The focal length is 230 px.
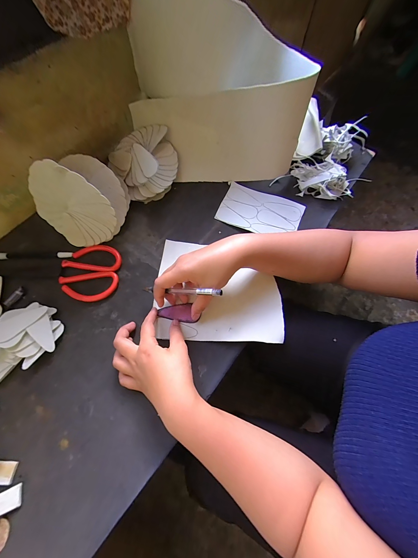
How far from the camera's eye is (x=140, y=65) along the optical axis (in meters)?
0.429

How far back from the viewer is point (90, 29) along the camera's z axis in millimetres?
354

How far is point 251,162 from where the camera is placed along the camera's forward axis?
0.470 m

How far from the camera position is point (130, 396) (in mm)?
314

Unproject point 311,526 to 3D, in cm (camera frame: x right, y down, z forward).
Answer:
(10.0, 24.1, 22.5)

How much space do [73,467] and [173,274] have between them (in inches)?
10.35

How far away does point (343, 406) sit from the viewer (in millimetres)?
294

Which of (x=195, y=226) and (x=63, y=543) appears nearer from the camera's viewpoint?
(x=63, y=543)

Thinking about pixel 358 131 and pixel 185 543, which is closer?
pixel 358 131

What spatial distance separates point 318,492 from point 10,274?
20.86 inches

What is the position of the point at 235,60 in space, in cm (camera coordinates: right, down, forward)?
(4.8, -39.9, 42.3)

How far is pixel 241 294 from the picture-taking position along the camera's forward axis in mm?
370

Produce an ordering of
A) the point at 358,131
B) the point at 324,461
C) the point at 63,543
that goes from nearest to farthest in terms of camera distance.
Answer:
the point at 63,543 < the point at 324,461 < the point at 358,131

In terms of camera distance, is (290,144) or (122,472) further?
(290,144)

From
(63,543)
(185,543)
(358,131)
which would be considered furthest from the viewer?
(185,543)

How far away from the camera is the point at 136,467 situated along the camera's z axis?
0.281m

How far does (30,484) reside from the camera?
27.6 centimetres

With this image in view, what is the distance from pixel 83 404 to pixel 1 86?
442 millimetres

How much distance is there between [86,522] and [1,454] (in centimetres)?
13.8

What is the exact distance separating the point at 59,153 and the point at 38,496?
50.3 centimetres

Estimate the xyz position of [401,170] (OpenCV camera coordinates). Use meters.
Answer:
(0.870, -0.487, 1.044)

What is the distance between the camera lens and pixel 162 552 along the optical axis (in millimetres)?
554

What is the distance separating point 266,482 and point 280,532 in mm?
51
